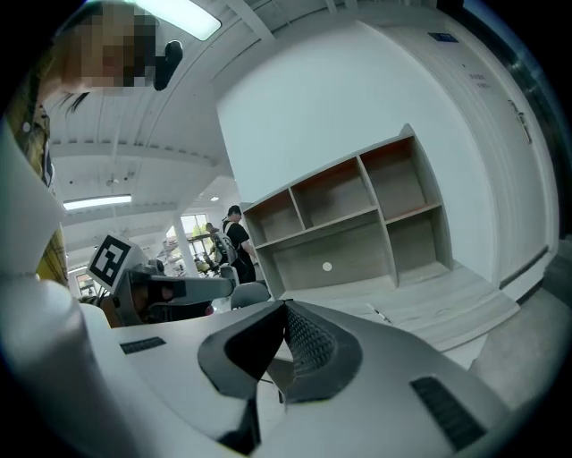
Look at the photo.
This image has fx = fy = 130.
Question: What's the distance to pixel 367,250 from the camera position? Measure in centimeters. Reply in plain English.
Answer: From where the picture was taken, pixel 367,250 is about 59.5 centimeters away.

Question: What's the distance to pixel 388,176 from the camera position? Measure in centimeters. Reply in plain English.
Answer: From where the picture was taken, pixel 388,176 is about 50.3 centimeters away.

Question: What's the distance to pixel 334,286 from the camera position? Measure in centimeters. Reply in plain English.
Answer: From where the picture was taken, pixel 334,286 is about 67.9 centimeters away.

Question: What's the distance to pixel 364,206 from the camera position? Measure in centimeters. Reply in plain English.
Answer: From where the picture was taken, pixel 364,206 is about 57.4 centimeters away.

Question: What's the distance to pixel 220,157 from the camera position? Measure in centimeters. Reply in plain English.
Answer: From where the picture was taken, pixel 220,157 is about 234.1 centimeters away.

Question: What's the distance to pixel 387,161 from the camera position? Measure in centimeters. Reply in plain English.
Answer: From where the picture was taken, pixel 387,161 is about 49.0 centimeters away.

